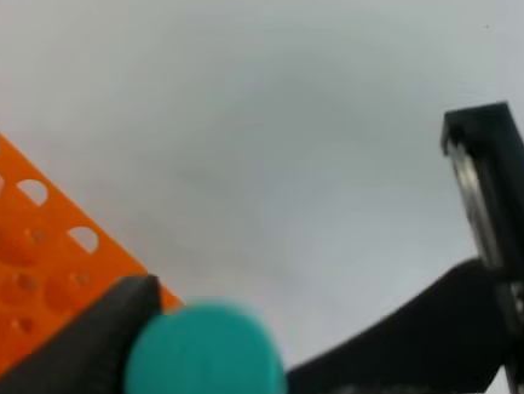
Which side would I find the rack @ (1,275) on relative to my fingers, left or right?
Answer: left
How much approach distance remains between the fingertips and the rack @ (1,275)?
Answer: 0.177 m
